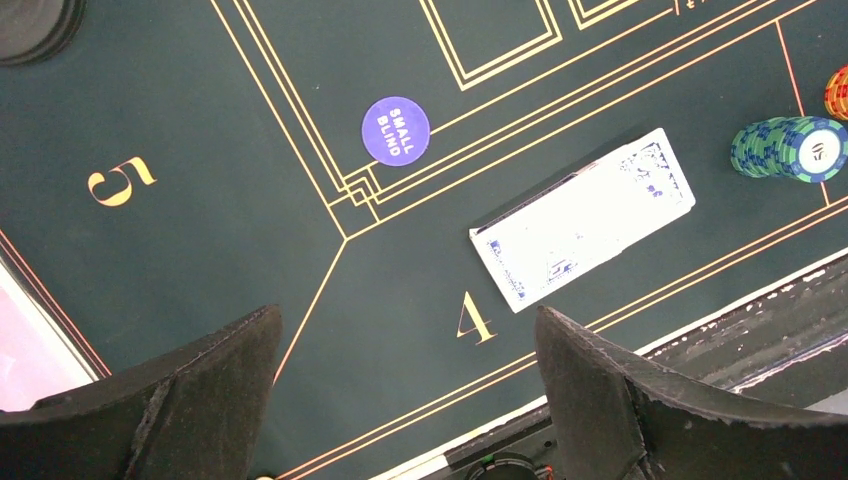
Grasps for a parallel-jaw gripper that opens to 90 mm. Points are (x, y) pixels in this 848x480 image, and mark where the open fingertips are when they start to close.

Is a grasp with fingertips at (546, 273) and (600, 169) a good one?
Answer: No

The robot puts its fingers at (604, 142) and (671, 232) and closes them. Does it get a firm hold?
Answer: No

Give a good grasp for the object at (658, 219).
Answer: [[552, 166], [603, 268]]

